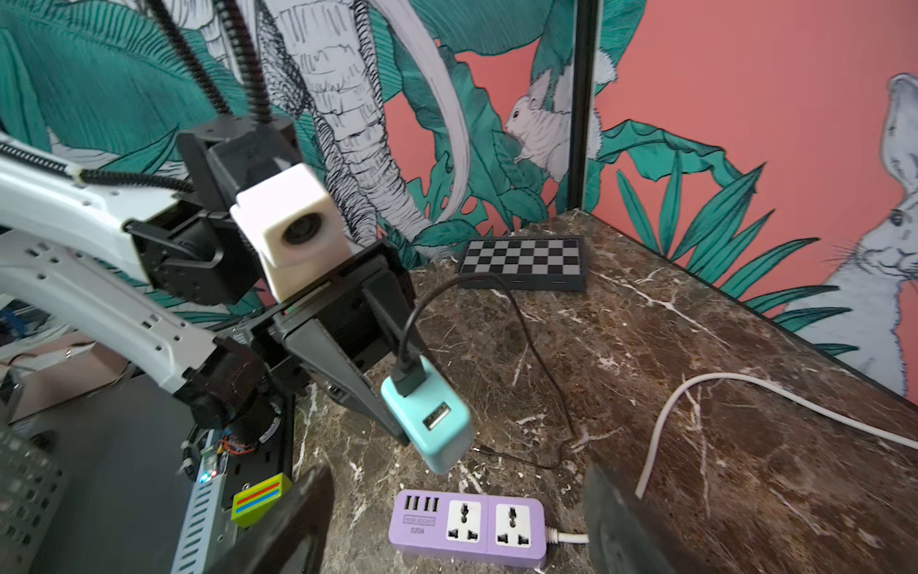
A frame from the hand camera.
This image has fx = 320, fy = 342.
hand lateral shift for the teal charger block	1 centimetre to the left
L/R of the purple power strip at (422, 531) w.r.t. gripper	Left
the purple power strip distance along gripper axis	13 centimetres
